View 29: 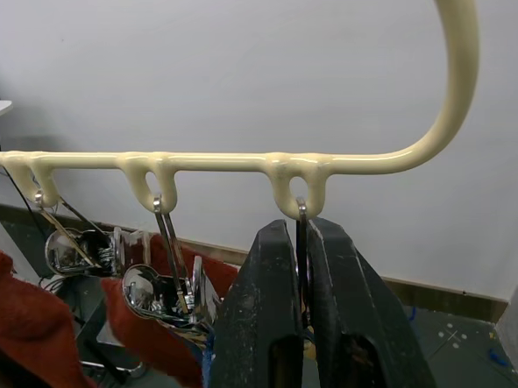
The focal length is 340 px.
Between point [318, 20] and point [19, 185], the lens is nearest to point [19, 185].
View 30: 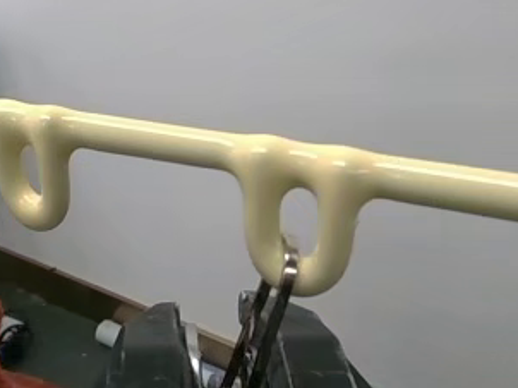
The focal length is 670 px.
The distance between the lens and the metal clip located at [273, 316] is 3 inches.
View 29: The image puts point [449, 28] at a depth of 3 inches.
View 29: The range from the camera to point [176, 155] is 4 inches.
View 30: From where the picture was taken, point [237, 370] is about 3 inches away.
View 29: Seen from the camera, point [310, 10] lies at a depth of 25 inches.
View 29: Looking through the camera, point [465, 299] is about 36 inches away.
